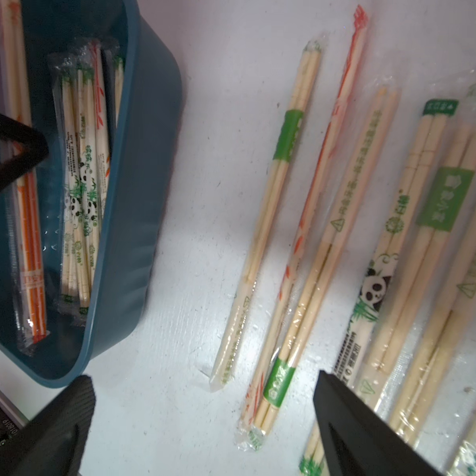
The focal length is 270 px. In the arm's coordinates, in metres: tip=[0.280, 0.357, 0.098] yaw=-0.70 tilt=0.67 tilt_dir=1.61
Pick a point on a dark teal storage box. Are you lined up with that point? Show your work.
Dark teal storage box: pixel (58, 20)
Spot straight below the gripper: (268, 331)
Gap right in the picture ≈ -0.154 m
Gap up in the picture ≈ 0.208 m
Picture right, in the arm's axes = (cos(yaw), sin(yaw)) = (cos(-0.70), sin(-0.70)) = (0.765, -0.644)
Picture up, in the arm's axes = (-sin(yaw), cos(yaw)) = (0.644, 0.765)
Move = gap right × picture right + gap up × picture up = -0.154 × (0.765, -0.644) + 0.208 × (0.644, 0.765) = (0.016, 0.258) m
Target = tip + move = (0.280, 0.357) + (0.016, 0.258) = (0.296, 0.615) m
Distance to move = √(0.016² + 0.258²) = 0.258 m
Lined up (within 0.02 m)? 0.258 ≥ 0.02, so no
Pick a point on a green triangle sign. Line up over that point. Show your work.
Green triangle sign: pixel (467, 288)
Spot straight below the gripper: (268, 331)
Gap right in the picture ≈ 0.091 m
Gap up in the picture ≈ 0.030 m
Picture right, in the arm's axes = (cos(yaw), sin(yaw)) = (cos(-0.70), sin(-0.70)) = (0.765, -0.644)
Picture up, in the arm's axes = (-sin(yaw), cos(yaw)) = (0.644, 0.765)
Move = gap right × picture right + gap up × picture up = 0.091 × (0.765, -0.644) + 0.030 × (0.644, 0.765) = (0.089, -0.036) m
Target = tip + move = (0.280, 0.357) + (0.089, -0.036) = (0.369, 0.321) m
Distance to move = √(0.089² + (-0.036)²) = 0.096 m
Lined up already (within 0.02 m)? 0.096 ≥ 0.02, so no
